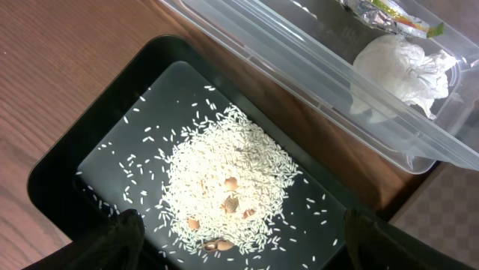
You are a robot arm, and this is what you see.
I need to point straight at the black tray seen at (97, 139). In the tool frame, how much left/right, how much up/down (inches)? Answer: left: 5.6 / down: 1.4
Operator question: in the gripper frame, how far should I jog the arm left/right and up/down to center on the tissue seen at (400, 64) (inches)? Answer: right: 5.3 / up: 1.5
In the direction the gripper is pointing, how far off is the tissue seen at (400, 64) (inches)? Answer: 5.4
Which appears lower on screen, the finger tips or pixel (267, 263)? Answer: Pixel (267, 263).
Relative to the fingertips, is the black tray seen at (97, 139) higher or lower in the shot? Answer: Higher.
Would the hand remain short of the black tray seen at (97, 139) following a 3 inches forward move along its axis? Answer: Yes.
